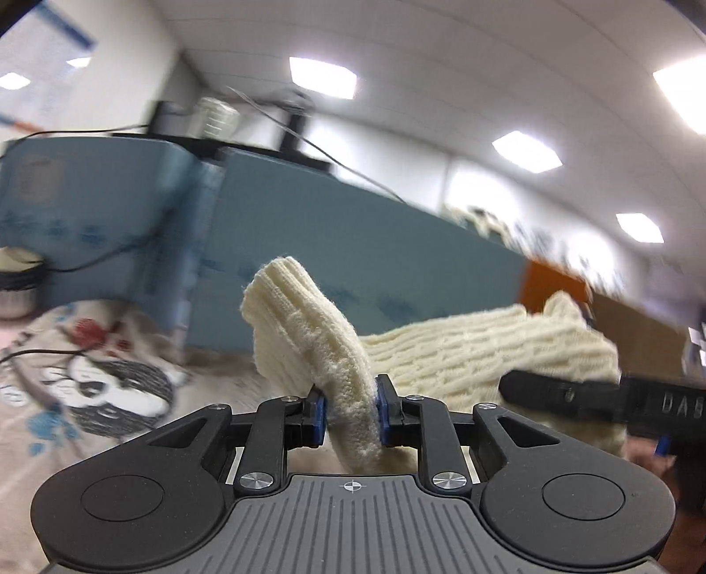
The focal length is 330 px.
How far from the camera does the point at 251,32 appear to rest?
2.022 meters

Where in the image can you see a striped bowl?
[16,283]

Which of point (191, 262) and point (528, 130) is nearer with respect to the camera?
point (191, 262)

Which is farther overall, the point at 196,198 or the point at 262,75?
the point at 262,75

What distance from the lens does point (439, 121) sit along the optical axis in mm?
3119

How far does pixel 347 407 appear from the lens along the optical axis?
0.378 ft

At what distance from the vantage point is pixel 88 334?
0.917 feet

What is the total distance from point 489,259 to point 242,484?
1.511ft

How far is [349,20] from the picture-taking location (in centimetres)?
174.5

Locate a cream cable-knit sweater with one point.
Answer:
[464,348]

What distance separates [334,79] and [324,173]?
3.141 metres

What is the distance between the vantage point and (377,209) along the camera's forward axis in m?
0.389

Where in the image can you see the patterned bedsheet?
(88,384)

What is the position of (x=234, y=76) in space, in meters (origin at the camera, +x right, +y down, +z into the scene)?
(-1.364, -2.584, 2.909)

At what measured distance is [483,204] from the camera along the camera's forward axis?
3.830 m

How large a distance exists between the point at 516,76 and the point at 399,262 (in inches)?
98.43

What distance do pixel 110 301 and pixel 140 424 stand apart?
190 millimetres

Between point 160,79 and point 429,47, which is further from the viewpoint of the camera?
point 160,79

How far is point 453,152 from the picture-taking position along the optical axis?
3814 millimetres

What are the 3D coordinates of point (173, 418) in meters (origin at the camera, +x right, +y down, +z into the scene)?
(-0.167, 0.106, 0.256)
